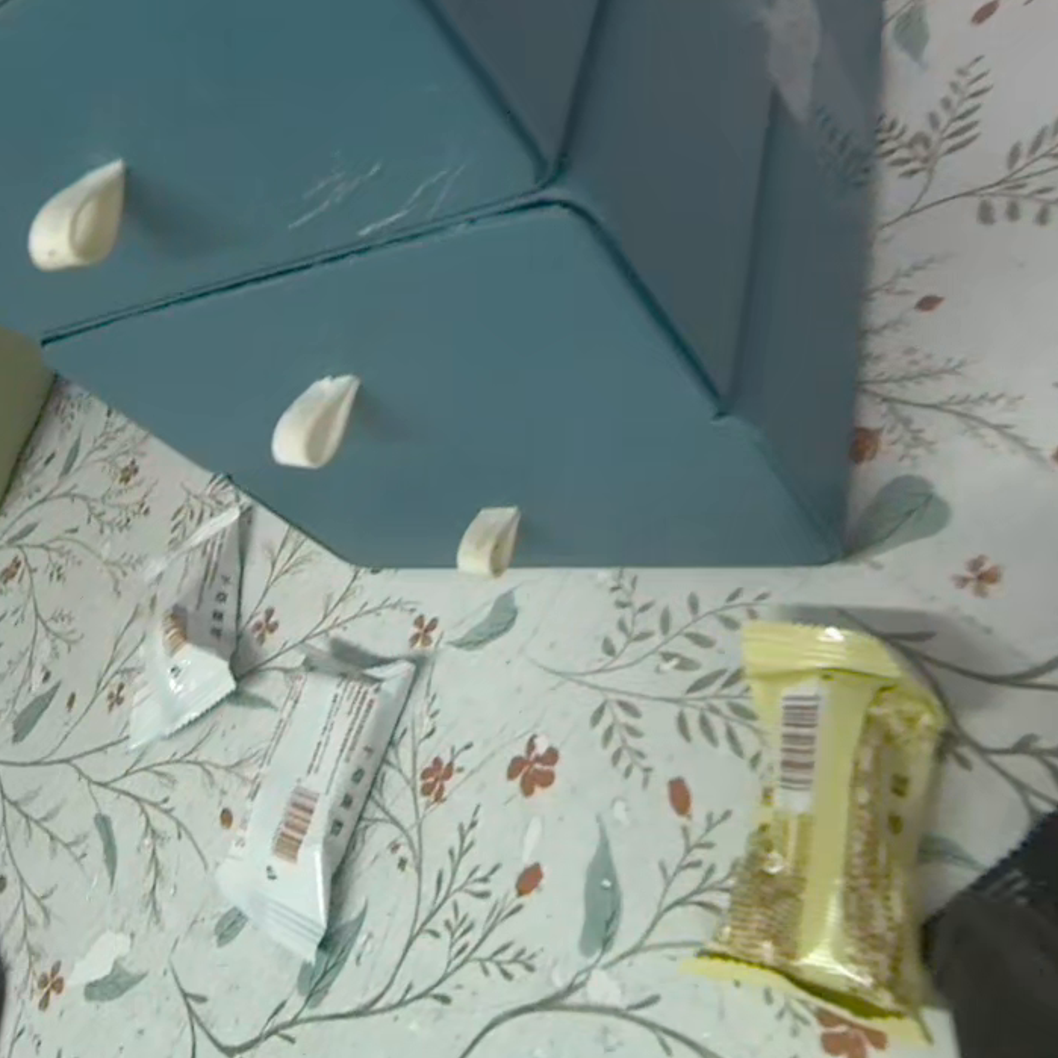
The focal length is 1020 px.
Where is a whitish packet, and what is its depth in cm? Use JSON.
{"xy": [199, 578], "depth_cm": 42.2}
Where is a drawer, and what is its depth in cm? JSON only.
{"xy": [532, 395], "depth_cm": 24.1}
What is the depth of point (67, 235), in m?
0.201
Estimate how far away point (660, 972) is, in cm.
25.3
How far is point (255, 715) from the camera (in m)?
0.388
